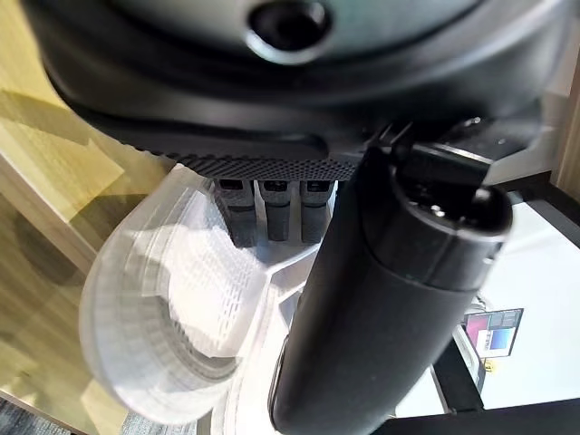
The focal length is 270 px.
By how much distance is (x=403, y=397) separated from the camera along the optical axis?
70mm

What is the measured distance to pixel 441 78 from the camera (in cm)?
4.1

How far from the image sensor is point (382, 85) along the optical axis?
0.139 feet

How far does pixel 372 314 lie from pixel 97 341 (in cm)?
9.1

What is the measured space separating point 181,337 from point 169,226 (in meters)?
0.047

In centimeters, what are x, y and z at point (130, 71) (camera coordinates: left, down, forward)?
(2.7, -2.5, 4.3)

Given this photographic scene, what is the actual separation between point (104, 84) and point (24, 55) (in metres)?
0.089

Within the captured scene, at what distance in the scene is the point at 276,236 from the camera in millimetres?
168

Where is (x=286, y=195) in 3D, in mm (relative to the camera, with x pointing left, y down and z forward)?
(8, -16, 133)

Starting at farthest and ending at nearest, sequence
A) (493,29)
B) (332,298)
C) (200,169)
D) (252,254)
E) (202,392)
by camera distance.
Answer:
(252,254) > (202,392) > (200,169) > (332,298) > (493,29)

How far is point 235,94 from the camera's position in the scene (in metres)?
0.045

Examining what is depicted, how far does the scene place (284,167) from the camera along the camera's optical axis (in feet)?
0.256

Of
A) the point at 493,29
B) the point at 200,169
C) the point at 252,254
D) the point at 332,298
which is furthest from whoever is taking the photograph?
the point at 252,254

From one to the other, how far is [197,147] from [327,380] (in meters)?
0.062

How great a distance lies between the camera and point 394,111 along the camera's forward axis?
4.6 cm

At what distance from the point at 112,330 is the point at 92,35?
0.090 metres

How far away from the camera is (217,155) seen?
0.200 ft

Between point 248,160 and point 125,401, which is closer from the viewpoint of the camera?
point 248,160

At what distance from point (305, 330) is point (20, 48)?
0.439 feet

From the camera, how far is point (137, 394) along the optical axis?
0.332 ft

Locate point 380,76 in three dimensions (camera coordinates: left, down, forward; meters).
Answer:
(-0.012, -0.023, 0.042)

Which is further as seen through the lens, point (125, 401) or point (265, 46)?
point (125, 401)

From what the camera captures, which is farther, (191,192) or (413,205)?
(191,192)
